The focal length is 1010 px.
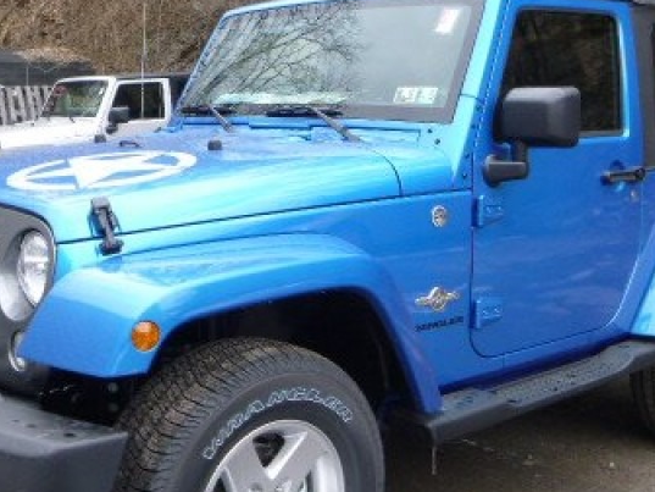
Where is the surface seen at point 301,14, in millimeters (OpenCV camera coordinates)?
(-103, -928, 3996)

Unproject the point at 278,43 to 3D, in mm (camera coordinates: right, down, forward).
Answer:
(-196, -814, 4014)

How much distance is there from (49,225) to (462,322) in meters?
1.40

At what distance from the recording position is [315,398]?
2.73m

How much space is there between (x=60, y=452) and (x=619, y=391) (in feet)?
11.8

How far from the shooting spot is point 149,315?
7.80 feet

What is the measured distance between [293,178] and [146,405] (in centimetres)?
80

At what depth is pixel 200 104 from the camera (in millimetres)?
4142

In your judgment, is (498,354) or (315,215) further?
(498,354)

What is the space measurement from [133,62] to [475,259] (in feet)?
51.0

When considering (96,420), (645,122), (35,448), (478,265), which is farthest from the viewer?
(645,122)

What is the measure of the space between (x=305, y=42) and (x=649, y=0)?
4.72ft

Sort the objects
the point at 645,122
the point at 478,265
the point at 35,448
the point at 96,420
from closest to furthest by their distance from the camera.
the point at 35,448, the point at 96,420, the point at 478,265, the point at 645,122

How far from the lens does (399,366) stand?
121 inches

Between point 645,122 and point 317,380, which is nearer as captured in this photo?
point 317,380

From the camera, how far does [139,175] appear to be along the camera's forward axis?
2964 mm

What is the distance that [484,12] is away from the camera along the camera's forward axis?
137 inches

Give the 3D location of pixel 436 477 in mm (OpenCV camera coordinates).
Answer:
(428, 916, 4069)

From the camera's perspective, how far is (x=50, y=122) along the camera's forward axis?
12.0m

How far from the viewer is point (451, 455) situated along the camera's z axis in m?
4.30

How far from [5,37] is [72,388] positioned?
66.4 ft

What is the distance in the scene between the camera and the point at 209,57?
437cm
